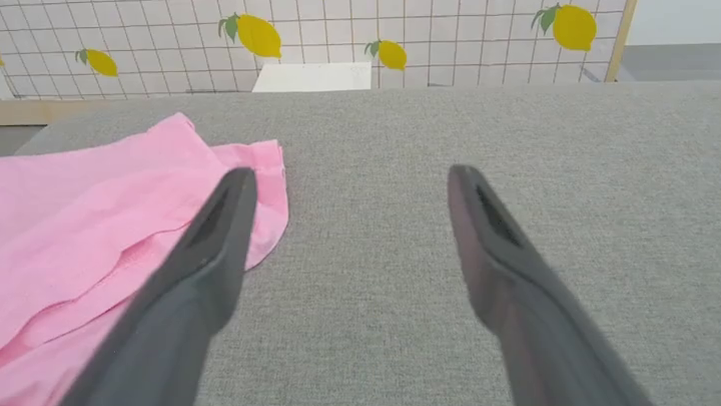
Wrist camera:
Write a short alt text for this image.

Robot gripper over a grey surface with a pink cloth and a lemon-decorated backdrop.

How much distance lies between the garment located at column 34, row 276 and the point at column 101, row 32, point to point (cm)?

About 85.4cm, straight-line.

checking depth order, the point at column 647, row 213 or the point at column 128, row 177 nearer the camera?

The point at column 128, row 177 is closest.

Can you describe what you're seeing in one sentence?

A crumpled pink cloth lies on the left of a grey, textured surface, with my two blurry gripper fingers in the foreground and a white grid-patterned backdrop with yellow lemons behind.

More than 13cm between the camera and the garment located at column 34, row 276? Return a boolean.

true

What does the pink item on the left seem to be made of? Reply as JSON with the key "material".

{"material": "fabric"}

